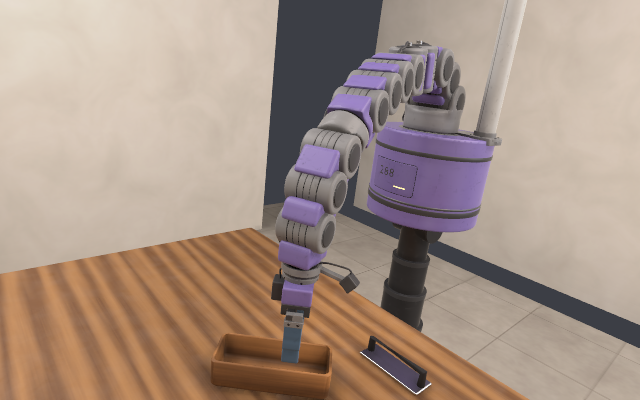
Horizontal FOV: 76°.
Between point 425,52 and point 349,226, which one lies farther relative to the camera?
point 349,226

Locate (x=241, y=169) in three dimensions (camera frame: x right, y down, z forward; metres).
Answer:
(-0.640, -0.249, 3.314)

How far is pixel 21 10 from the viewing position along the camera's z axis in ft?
6.978

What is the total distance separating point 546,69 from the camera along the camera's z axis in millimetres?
3001

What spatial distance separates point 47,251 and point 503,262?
3361 mm

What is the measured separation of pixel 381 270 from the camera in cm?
311.0

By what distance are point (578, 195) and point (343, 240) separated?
1830 millimetres

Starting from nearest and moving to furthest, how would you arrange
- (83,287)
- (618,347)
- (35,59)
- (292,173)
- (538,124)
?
(292,173)
(83,287)
(35,59)
(618,347)
(538,124)

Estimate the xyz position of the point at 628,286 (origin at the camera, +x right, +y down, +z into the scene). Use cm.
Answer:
(210.8, 59.1, 277.8)

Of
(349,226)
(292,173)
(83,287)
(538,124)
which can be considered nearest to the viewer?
(292,173)

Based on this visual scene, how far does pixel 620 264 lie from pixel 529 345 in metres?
1.025

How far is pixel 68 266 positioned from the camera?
3.585 feet

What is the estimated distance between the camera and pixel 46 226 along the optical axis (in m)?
2.496

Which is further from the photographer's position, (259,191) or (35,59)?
(259,191)

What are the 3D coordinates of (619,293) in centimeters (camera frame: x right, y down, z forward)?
(207.8, 64.9, 282.1)

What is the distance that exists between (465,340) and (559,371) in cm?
48.6

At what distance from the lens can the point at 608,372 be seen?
221.9 centimetres

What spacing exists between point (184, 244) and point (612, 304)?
2997mm

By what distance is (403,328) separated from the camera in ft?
3.252

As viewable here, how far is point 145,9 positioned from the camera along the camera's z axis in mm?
2510

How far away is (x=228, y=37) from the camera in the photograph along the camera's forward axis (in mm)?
2916

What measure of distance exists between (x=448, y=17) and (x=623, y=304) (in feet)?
8.546

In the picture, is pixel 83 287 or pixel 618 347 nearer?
pixel 83 287
